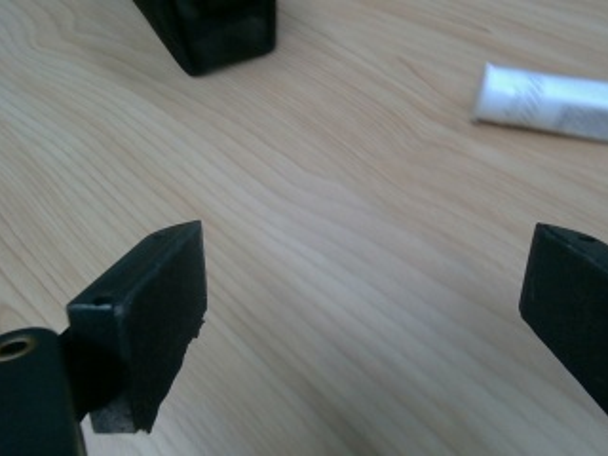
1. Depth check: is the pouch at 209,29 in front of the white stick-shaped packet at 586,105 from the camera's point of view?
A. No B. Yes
A
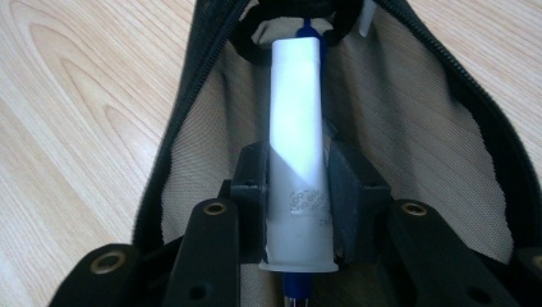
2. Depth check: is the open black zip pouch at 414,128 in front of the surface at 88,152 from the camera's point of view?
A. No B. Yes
B
